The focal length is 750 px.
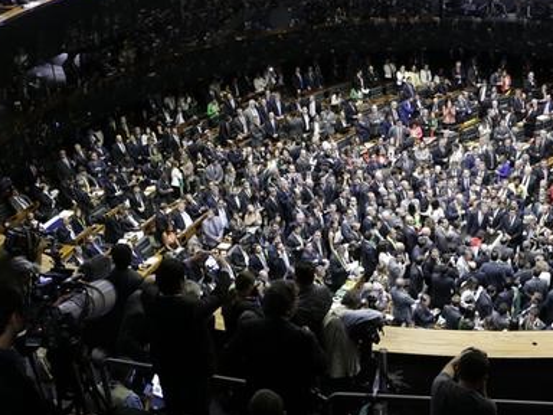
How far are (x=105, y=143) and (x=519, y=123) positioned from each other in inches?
398

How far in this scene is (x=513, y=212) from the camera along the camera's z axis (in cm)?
1339

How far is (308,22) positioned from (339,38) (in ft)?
3.69

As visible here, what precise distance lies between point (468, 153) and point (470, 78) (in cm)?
522

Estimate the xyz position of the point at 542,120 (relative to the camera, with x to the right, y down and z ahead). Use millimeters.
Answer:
(6547, -2143, 17980)

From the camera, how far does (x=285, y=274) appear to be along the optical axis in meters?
12.6

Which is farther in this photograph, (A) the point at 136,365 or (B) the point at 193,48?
(B) the point at 193,48

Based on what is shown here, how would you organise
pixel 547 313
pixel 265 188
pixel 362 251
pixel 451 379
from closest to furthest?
pixel 451 379
pixel 547 313
pixel 362 251
pixel 265 188

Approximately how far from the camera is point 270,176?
52.3ft

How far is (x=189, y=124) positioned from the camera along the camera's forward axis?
64.3ft

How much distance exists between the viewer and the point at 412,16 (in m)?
22.1

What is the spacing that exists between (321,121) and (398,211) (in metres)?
5.31

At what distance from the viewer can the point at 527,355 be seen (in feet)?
20.3

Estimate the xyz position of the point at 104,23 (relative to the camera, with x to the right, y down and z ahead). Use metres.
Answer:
(-3.82, -4.12, 17.26)

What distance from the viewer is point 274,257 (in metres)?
12.7

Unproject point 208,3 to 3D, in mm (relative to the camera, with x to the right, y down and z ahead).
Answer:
(-1749, -5261, 19586)

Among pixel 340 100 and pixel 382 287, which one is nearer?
pixel 382 287

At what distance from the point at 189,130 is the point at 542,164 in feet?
29.0

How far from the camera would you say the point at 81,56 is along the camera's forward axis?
17048mm

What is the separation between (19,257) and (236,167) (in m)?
12.4

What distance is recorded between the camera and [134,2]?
1788 cm

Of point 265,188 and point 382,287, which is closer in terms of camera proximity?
point 382,287

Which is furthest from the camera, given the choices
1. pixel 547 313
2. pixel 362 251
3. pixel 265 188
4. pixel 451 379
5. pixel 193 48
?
pixel 193 48
